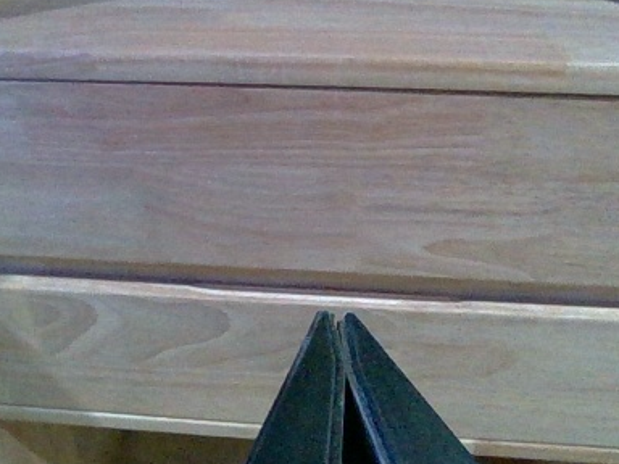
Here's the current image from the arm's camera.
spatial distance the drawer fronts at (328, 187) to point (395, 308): 111 millimeters
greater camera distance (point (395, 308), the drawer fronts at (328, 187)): point (395, 308)
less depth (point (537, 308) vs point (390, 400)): point (390, 400)
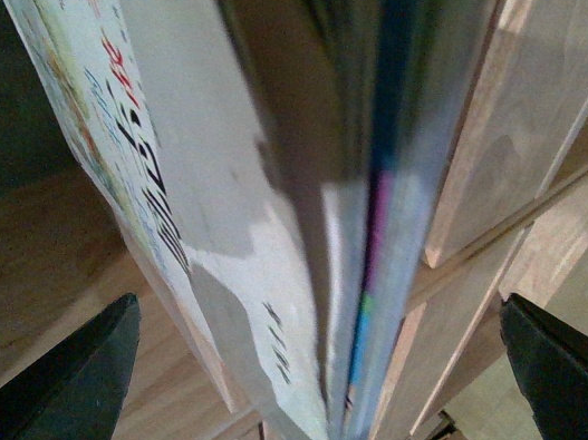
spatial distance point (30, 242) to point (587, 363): 423 millimeters
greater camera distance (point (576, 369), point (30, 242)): point (30, 242)
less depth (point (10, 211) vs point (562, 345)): point (562, 345)
